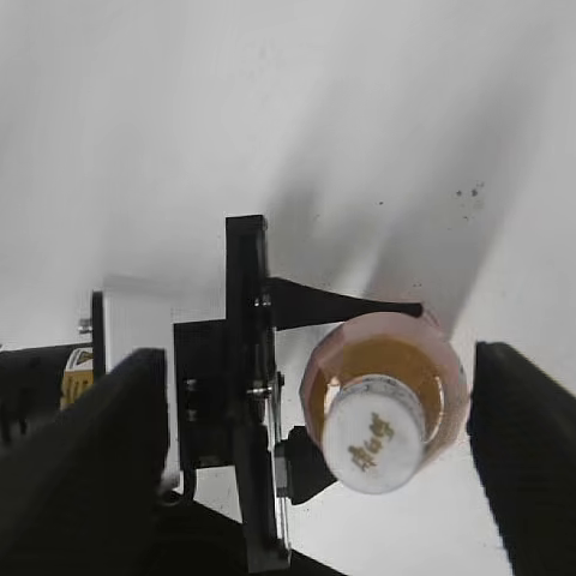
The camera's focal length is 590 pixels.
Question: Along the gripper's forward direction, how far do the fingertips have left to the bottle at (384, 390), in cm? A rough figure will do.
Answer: About 4cm

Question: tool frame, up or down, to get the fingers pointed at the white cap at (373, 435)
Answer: Down

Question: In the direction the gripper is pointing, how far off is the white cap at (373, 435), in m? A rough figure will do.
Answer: About 0.03m

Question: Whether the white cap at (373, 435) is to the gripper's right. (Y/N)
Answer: Y

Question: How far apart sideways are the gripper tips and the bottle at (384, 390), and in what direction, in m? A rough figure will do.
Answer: 0.02m right

